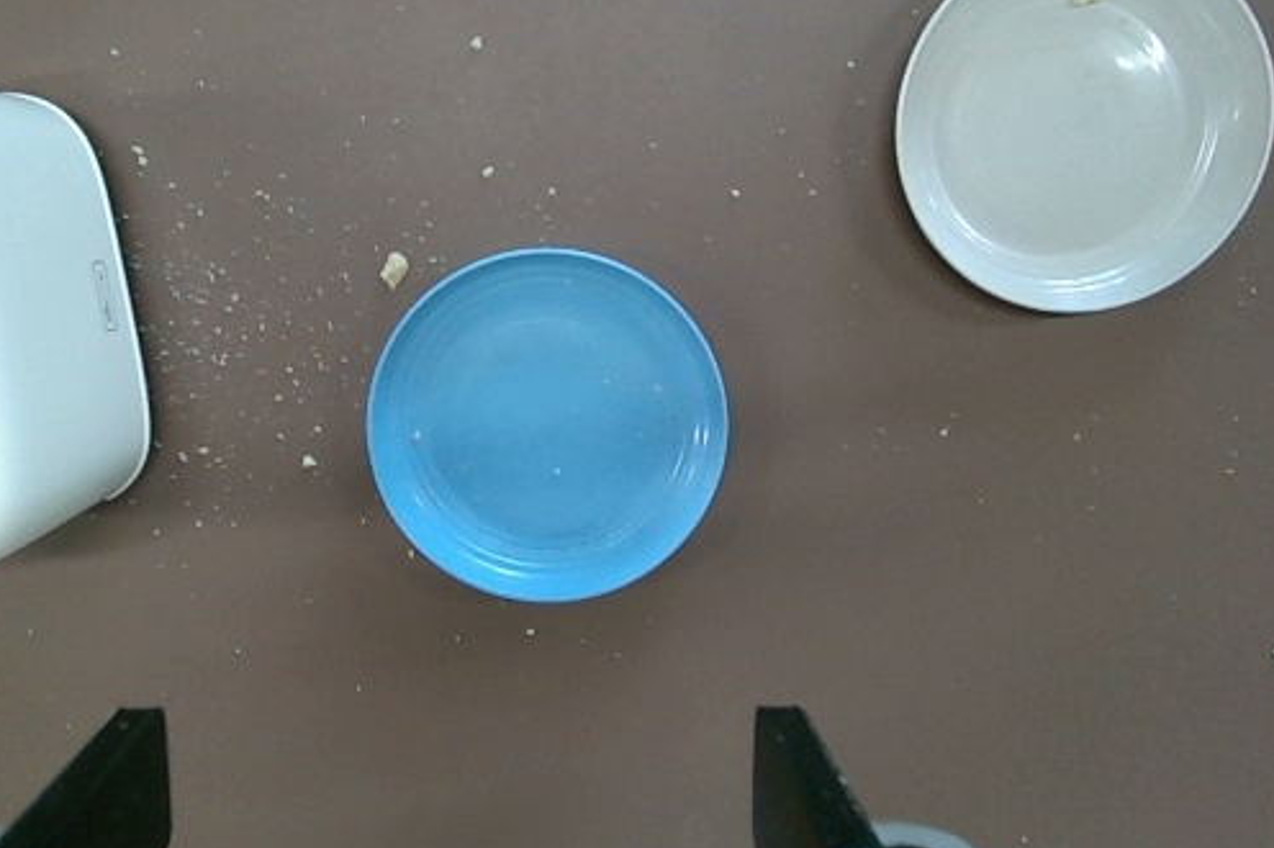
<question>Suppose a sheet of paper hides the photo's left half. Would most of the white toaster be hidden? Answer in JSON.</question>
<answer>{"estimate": "yes"}</answer>
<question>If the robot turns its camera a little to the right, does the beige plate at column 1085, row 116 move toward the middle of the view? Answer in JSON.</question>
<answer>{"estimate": "yes"}</answer>
